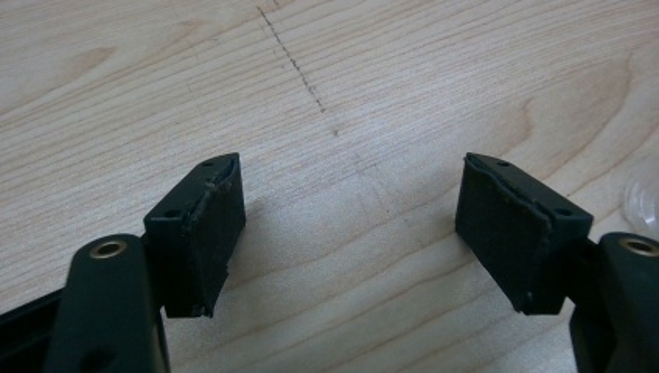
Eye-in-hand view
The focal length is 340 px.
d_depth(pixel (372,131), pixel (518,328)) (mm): 27
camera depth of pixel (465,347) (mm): 90
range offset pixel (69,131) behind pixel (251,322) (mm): 25
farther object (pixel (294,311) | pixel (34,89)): pixel (34,89)
